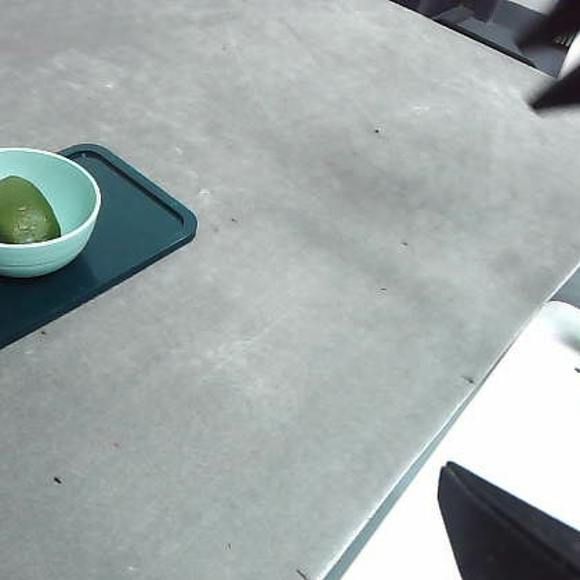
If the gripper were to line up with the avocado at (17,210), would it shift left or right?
left

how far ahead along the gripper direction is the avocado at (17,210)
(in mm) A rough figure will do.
383 mm

